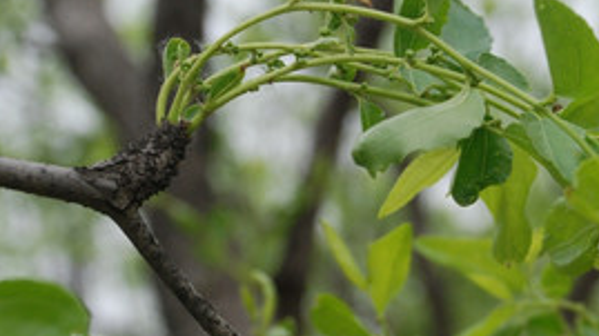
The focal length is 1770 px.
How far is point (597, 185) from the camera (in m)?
0.40
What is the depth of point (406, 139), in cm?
40.5
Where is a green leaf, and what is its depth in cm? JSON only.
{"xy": [12, 330], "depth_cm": 36.8}
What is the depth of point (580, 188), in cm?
39.9
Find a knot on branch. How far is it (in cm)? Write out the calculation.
Location: (141, 168)
Edges: (101, 192), (190, 134)
Size in pixels = √((190 − 101)² + (192 − 134)²) = 106 px
Real size ≈ 2.6 cm
Distance = focal length × real size / size in pixels = 1770 × 2.6 / 106 = 43.4 cm
